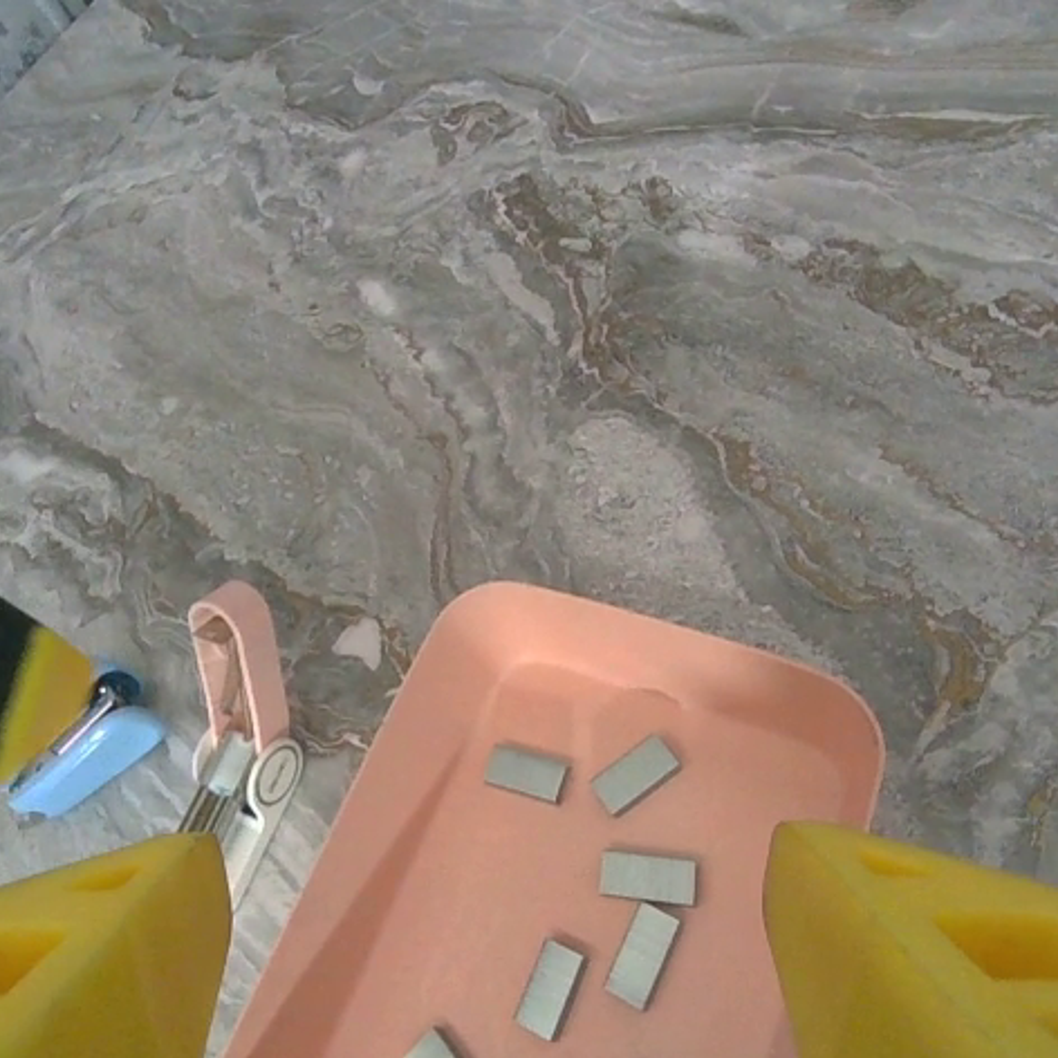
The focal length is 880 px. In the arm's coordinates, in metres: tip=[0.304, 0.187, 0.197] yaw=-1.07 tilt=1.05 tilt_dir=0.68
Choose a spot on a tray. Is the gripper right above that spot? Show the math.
Tray: at (447, 875)
Spot straight below the gripper: (691, 1010)
Error right in the image ≈ -0.070 m
Error up in the image ≈ 0.041 m
Image right, in the arm's axes = (cos(yaw), sin(yaw)) = (cos(-1.07), sin(-1.07)) = (0.480, -0.877)
Image up, in the arm's axes = (-sin(yaw), cos(yaw)) = (0.877, 0.480)
Move = error right × image right + error up × image up = -0.070 × (0.480, -0.877) + 0.041 × (0.877, 0.480) = (0.002, 0.081) m
New position = tip + move = (0.304, 0.187) + (0.002, 0.081) = (0.306, 0.268) m
Distance to move = √(0.002² + 0.081²) = 0.081 m
Lined up (within 0.02 m)? 0.081 ≥ 0.02, so no
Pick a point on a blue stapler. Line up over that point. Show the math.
Blue stapler: at (113, 734)
Spot straight below the gripper: (691, 1010)
Error right in the image ≈ -0.188 m
Error up in the image ≈ 0.092 m
Image right, in the arm's axes = (cos(yaw), sin(yaw)) = (cos(-1.07), sin(-1.07)) = (0.480, -0.877)
Image up, in the arm's axes = (-sin(yaw), cos(yaw)) = (0.877, 0.480)
Move = error right × image right + error up × image up = -0.188 × (0.480, -0.877) + 0.092 × (0.877, 0.480) = (-0.010, 0.209) m
New position = tip + move = (0.304, 0.187) + (-0.010, 0.209) = (0.294, 0.396) m
Distance to move = √((-0.010)² + 0.209²) = 0.209 m
Lined up already (within 0.02 m)? 0.209 ≥ 0.02, so no
